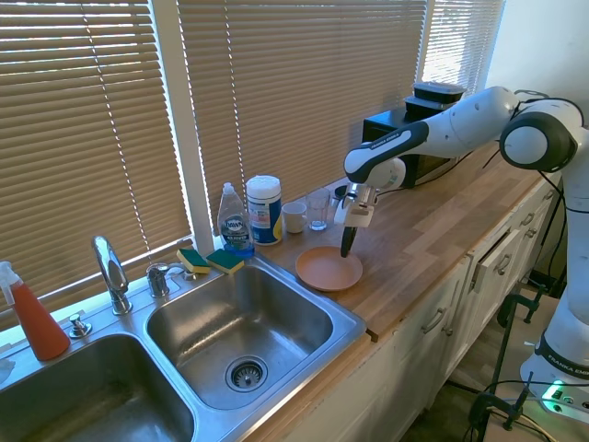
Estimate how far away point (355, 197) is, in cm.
108.1
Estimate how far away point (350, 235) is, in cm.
111.5
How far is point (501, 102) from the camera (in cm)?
72.4
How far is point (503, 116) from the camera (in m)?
0.728
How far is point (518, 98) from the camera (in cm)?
73.6
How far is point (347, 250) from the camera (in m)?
1.129
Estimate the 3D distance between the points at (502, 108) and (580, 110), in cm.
14.3
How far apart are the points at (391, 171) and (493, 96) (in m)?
0.310
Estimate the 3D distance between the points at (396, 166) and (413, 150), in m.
0.136
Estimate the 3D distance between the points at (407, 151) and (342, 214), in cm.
26.0
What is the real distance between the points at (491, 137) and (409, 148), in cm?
16.9
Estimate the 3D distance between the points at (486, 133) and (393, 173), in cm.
26.7
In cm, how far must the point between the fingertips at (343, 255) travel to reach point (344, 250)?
1.9
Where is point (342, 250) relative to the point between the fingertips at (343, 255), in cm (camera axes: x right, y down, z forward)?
-0.4, -1.8, -0.8
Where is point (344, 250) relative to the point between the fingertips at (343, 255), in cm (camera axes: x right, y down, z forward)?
0.1, -1.8, -1.2
